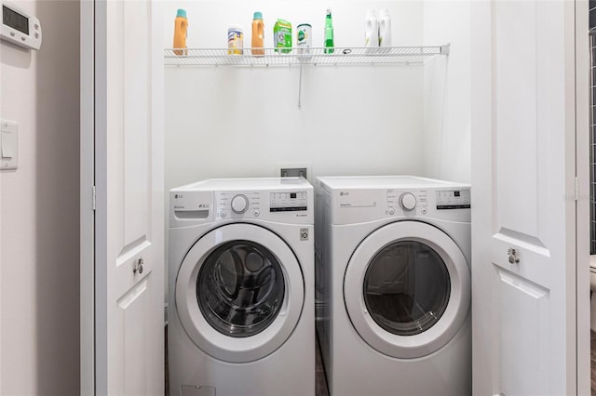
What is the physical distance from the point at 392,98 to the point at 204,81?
3.80ft

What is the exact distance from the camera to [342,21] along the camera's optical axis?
2061 mm

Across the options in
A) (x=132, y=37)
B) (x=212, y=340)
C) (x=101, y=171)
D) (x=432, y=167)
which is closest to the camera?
(x=101, y=171)

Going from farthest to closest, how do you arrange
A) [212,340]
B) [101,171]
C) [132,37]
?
[212,340]
[132,37]
[101,171]

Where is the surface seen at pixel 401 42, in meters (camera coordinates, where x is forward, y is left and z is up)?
(2.10, -0.65, 0.97)

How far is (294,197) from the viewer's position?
4.40ft

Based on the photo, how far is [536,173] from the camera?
94 centimetres

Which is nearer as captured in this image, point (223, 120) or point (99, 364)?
point (99, 364)

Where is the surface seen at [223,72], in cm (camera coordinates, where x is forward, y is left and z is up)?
(204, 45, 76)

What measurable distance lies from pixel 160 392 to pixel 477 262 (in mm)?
1259

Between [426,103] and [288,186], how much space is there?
1188 mm

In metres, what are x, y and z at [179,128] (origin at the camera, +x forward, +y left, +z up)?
(2.04, 0.72, 0.42)

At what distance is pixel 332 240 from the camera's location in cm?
132

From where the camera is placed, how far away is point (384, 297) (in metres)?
1.41

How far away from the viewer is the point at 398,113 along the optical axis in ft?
6.93

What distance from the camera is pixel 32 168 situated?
0.77m

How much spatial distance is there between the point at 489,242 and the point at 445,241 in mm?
177

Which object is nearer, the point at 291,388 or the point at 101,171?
the point at 101,171

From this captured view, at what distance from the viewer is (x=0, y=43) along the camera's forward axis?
67 centimetres

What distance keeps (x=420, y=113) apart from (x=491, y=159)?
1074 millimetres

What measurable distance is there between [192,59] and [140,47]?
3.41ft

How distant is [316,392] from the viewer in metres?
1.46

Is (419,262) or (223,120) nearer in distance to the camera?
(419,262)
